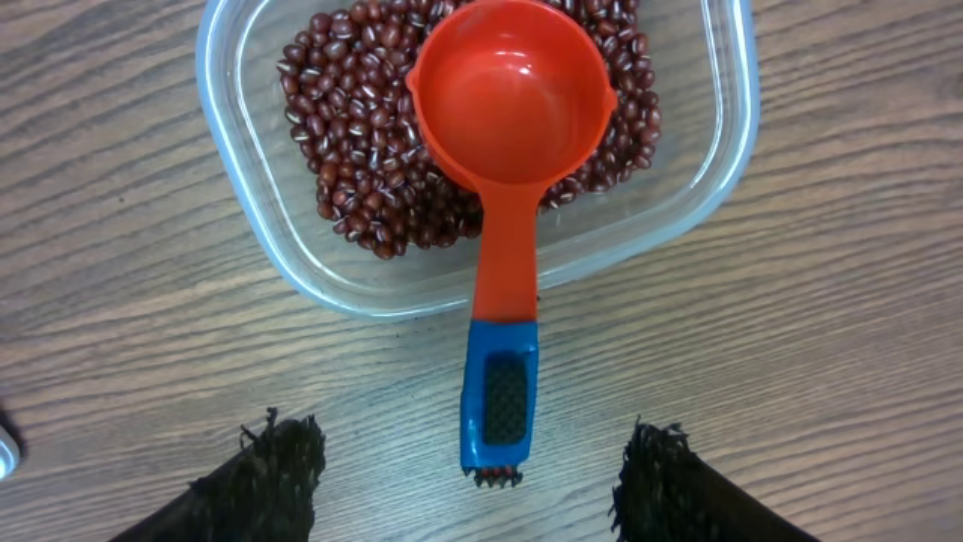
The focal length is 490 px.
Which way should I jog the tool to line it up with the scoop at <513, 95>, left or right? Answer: right
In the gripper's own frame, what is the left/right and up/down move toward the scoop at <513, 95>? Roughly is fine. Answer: 0.01 m to the right / 0.06 m up
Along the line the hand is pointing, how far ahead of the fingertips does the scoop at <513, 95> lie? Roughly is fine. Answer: 0.10 m
